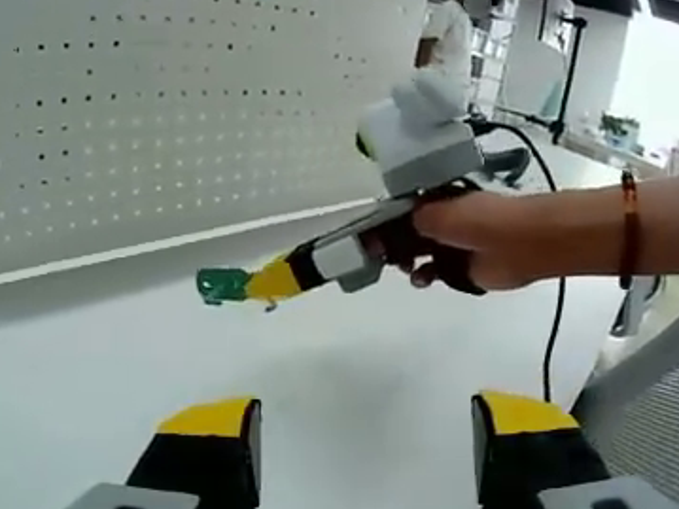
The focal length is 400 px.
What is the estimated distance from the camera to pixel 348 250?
9.40 inches

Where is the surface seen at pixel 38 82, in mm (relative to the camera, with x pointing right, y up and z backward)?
(-278, 145, -263)

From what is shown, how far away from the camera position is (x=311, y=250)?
0.827 ft

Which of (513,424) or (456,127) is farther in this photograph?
(456,127)

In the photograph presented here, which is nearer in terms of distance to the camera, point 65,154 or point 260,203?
point 65,154

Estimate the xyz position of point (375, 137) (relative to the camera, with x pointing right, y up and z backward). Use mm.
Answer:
(22, 71, -236)

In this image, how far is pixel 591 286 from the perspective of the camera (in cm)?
50.4

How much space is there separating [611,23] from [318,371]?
6.043m

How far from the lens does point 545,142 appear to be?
1.759m

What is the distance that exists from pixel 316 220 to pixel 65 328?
0.369m

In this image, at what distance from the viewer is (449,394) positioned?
312mm

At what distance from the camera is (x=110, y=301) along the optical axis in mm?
341

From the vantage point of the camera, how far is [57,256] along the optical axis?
35.3 cm

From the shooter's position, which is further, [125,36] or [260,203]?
[260,203]

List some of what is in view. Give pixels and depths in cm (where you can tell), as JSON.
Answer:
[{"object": "smooth white tabletop", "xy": [29, 373]}, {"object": "mounting plate", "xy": [123, 70], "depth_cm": 31.6}]

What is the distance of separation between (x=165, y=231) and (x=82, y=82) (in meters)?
0.198

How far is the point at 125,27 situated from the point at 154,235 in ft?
0.760

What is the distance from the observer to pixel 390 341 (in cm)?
36.6
